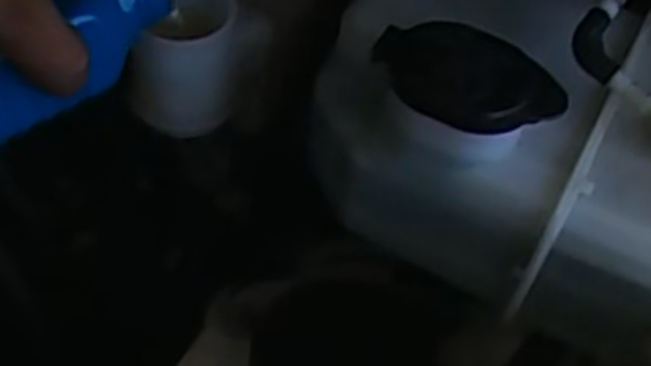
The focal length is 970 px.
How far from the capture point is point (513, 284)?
369 millimetres

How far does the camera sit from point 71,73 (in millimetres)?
339

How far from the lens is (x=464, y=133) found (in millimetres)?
344

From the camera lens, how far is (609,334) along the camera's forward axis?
0.377m

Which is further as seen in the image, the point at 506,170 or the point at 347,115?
the point at 347,115

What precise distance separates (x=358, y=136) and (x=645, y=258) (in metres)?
0.115

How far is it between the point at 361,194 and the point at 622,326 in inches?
4.42

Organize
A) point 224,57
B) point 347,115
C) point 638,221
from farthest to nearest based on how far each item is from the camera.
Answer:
point 224,57 > point 347,115 > point 638,221

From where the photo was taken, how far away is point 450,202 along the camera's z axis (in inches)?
14.24

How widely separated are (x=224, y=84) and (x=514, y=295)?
6.28 inches

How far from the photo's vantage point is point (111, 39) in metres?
0.371

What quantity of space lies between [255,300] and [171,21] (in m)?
0.168

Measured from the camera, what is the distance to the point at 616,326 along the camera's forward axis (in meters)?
0.371

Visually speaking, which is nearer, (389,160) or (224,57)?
(389,160)

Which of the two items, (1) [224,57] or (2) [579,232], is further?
(1) [224,57]

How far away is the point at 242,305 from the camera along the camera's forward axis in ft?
1.694

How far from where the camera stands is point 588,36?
356 millimetres

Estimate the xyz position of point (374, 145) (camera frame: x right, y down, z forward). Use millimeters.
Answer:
(19, -14, 368)

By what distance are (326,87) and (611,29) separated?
111mm

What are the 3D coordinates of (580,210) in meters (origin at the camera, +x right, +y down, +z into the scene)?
(0.089, 0.010, 0.338)

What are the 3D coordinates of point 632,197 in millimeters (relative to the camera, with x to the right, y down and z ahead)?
(108, 5, 342)

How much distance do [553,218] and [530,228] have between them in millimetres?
13

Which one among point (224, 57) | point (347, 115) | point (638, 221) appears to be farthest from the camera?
point (224, 57)
